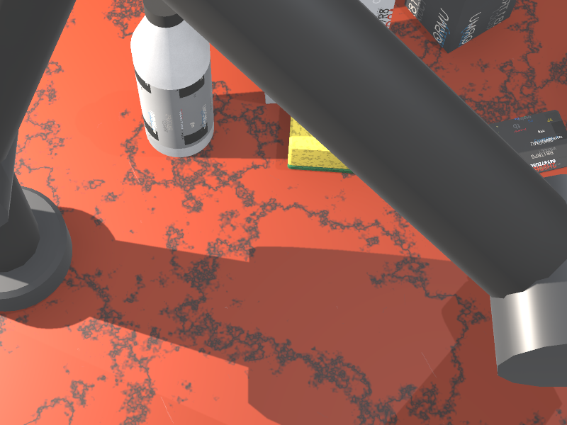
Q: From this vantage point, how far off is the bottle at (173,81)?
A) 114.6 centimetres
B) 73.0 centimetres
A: B) 73.0 centimetres
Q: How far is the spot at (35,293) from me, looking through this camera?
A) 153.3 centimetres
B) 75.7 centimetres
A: B) 75.7 centimetres
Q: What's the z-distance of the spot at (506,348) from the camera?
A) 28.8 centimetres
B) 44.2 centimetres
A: B) 44.2 centimetres
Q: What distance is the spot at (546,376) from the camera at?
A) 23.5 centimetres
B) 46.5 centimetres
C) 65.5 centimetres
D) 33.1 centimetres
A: B) 46.5 centimetres
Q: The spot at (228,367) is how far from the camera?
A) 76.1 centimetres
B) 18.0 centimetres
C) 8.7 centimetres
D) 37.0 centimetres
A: A) 76.1 centimetres
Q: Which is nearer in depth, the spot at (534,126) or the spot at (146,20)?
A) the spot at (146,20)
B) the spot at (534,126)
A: A) the spot at (146,20)
